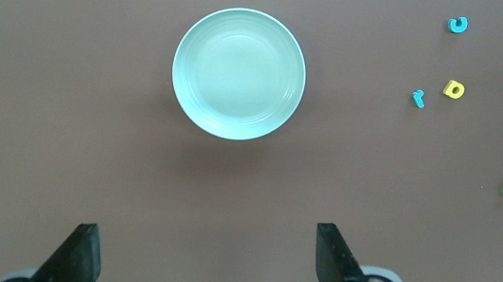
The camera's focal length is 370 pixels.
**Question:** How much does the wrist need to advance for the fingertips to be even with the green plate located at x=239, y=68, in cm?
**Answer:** The green plate located at x=239, y=68: 40.8 centimeters.

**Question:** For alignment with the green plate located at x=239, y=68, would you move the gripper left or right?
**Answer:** From what I can see, right.

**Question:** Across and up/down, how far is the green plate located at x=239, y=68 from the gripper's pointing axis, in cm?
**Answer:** You'd move 2.0 centimeters right and 6.3 centimeters up.

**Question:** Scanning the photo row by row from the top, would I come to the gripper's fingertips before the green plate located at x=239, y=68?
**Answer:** No.

